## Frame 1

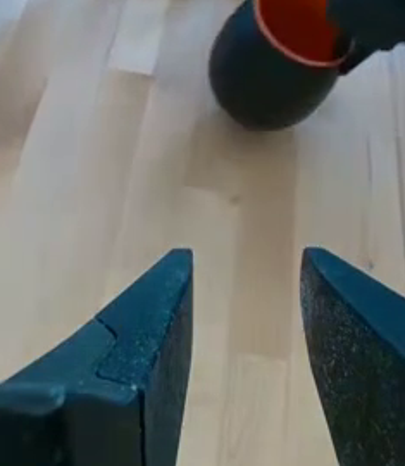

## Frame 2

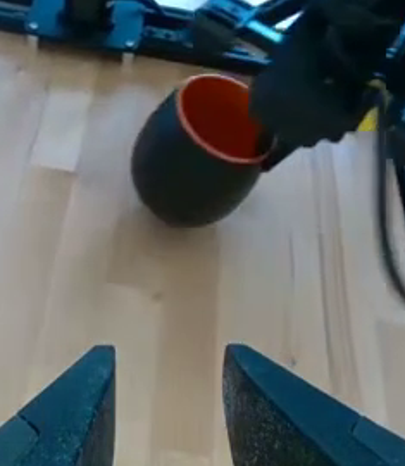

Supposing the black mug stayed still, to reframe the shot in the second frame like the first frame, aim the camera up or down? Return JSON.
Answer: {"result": "down"}
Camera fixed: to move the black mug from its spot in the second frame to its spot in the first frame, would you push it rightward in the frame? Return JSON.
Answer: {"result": "yes"}
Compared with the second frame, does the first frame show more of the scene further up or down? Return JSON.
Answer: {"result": "down"}
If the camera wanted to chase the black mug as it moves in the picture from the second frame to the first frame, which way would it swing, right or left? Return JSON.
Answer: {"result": "right"}
